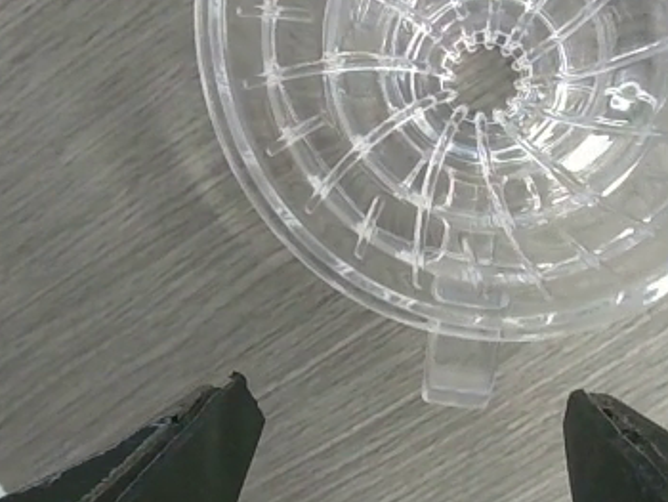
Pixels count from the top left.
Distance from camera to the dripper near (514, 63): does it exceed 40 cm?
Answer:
No.
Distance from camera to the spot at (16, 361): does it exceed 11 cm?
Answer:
Yes.
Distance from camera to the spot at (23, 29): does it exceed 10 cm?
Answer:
Yes.
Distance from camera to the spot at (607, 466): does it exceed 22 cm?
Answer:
No.
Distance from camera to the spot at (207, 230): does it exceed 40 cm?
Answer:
No.
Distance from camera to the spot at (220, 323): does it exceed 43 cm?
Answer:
No.
